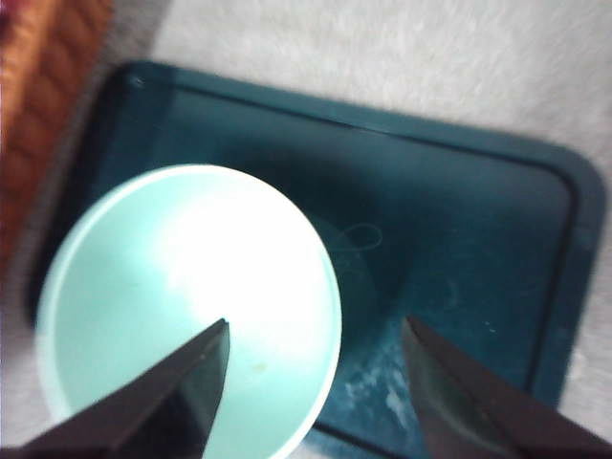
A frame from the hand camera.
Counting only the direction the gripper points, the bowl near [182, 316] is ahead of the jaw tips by 8.1 cm.
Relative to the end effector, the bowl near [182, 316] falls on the left.
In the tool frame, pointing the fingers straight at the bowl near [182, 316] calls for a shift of 6.6 cm left and 4.7 cm down.
